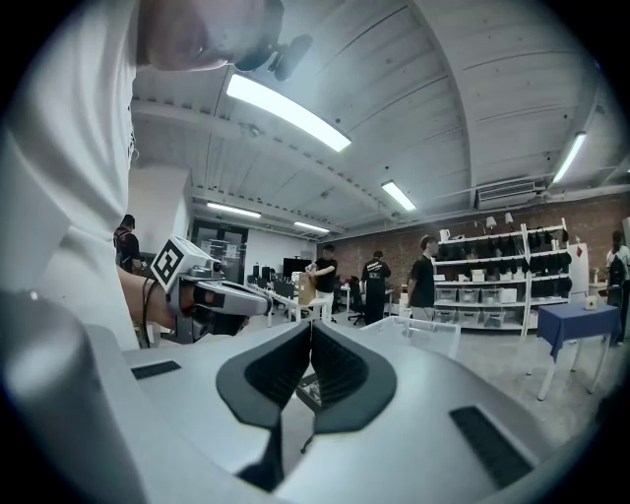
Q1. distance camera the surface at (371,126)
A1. about 1418 mm

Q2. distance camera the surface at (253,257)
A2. about 5181 mm

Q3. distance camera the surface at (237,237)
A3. about 4946 mm

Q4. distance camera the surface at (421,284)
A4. about 1533 mm

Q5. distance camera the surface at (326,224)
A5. about 5072 mm

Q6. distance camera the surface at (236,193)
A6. about 3102 mm

